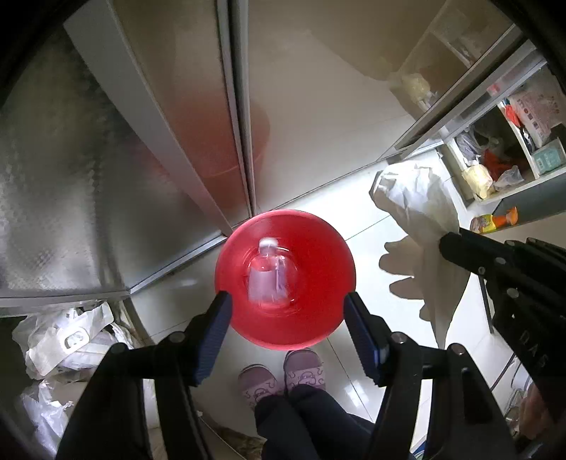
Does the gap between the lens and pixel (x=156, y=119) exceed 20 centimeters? no
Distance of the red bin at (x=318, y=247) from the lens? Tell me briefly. 38.1 centimeters or so.
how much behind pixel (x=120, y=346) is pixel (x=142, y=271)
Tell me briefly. Around 31.5 centimeters, I think.
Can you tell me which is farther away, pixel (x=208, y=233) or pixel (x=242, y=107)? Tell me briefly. The more distant is pixel (x=208, y=233).
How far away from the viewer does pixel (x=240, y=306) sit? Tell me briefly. It's about 37.1 centimeters away.
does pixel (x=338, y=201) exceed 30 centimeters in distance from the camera yes
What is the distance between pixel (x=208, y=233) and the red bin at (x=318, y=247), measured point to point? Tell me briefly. About 21.6 centimeters.
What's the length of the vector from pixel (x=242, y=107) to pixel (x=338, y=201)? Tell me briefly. Straight line: 48.3 centimeters.
